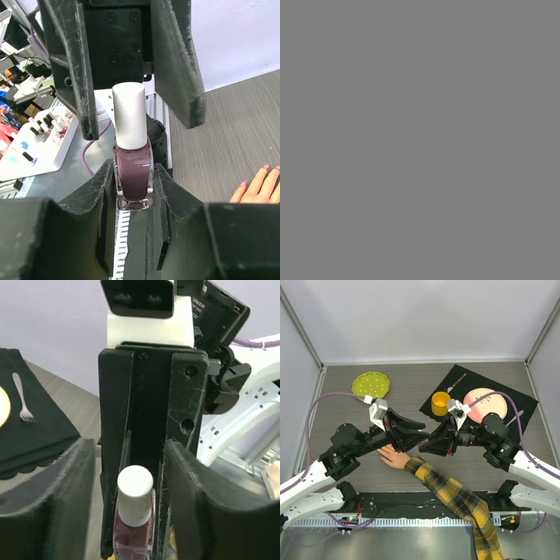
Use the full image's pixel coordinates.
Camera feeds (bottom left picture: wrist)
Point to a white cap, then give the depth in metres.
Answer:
[135, 494], 0.129 metres

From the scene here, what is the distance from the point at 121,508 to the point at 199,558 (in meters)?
0.072

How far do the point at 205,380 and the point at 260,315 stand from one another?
0.561 meters

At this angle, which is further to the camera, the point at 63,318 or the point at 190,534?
the point at 63,318

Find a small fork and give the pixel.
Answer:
[23, 397]

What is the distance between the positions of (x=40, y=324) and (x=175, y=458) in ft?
2.494

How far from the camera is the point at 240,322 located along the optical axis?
10.51 inches

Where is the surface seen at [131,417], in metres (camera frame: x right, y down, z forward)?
(-0.006, -0.001, 0.188)

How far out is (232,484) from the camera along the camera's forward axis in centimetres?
8.8

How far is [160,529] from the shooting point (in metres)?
0.163

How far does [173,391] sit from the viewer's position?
17.8 cm

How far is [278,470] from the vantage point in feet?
2.610

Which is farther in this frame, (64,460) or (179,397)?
(179,397)

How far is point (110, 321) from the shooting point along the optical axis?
0.651 feet

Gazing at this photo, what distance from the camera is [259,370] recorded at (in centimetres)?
36.2

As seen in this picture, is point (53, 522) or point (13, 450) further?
point (13, 450)

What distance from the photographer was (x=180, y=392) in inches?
6.97

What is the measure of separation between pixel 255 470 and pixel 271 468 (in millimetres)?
48

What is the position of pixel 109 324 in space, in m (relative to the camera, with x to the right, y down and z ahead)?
(-0.020, -0.065, 0.199)
